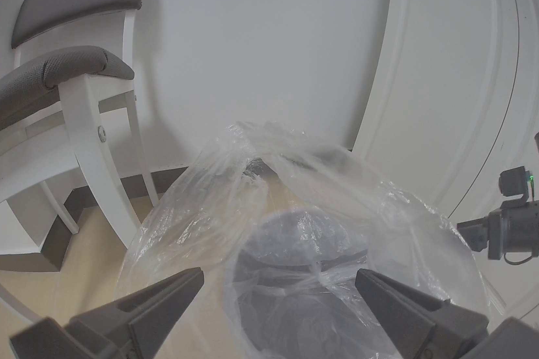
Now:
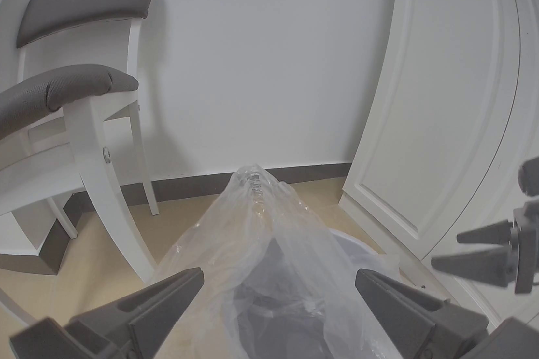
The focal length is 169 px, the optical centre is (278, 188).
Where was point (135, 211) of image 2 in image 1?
[136, 203]
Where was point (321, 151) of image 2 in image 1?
[321, 138]
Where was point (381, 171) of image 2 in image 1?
[381, 155]
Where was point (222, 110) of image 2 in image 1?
[219, 97]
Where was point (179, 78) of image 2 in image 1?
[175, 68]
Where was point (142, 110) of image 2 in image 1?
[139, 101]
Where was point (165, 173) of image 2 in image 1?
[164, 164]
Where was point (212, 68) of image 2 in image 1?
[208, 56]
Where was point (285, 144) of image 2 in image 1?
[284, 130]
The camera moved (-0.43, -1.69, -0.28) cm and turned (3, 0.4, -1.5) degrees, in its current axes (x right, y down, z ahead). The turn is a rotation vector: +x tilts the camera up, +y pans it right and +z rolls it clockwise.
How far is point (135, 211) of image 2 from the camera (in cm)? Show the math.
Match in image 1: (136, 203)
Lens distortion: too large to triangulate
Depth: about 50.0 cm
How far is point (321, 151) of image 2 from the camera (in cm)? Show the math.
Match in image 1: (321, 138)
Lens distortion: small
Corrected for the turn = (321, 138) rotated by (-3, -0.4, 1.5) degrees = (320, 149)
Disparity in y = 149 - 151 = -2 px, too small to triangulate
Depth: about 79.2 cm
